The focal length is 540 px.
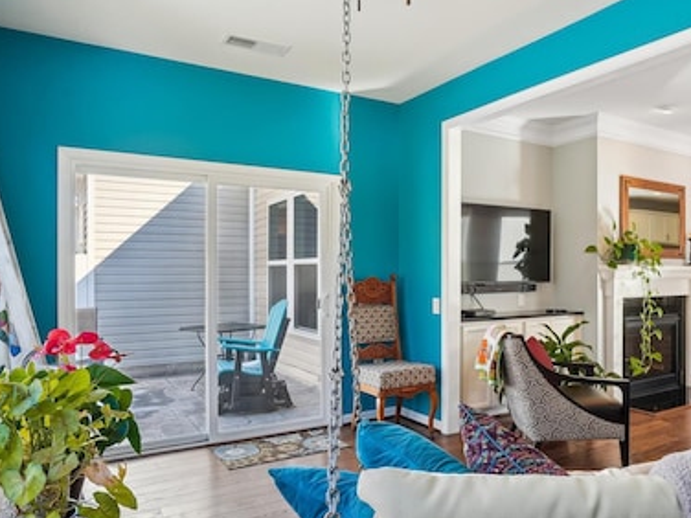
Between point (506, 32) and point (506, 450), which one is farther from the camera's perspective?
point (506, 32)

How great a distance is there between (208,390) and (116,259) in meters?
1.12

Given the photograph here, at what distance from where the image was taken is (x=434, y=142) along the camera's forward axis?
14.2ft

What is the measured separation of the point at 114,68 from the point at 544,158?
3716 millimetres

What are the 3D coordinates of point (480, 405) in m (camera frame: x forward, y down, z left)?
(4.42, 1.25, -1.16)

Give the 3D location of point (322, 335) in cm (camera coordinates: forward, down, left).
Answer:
(447, 63, 16)

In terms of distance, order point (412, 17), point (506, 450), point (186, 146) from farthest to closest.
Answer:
point (186, 146), point (412, 17), point (506, 450)

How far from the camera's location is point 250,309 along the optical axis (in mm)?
4288

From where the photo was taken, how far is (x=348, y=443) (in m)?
3.96

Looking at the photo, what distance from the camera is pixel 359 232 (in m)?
4.66

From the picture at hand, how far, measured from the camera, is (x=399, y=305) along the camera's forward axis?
473 centimetres

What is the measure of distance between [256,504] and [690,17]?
3350mm

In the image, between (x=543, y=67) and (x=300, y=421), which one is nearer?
(x=543, y=67)

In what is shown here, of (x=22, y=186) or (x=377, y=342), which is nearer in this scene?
(x=22, y=186)

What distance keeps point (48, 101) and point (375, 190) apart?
2.37 metres

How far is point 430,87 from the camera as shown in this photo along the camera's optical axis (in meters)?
4.37

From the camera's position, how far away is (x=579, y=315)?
470 centimetres

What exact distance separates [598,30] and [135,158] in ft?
10.1

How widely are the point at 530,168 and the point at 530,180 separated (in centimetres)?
13

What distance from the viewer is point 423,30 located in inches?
131

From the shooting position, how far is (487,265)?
4.69 metres

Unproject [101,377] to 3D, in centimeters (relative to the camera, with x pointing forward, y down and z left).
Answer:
(171, 35, 70)

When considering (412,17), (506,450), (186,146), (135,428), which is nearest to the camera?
(506,450)
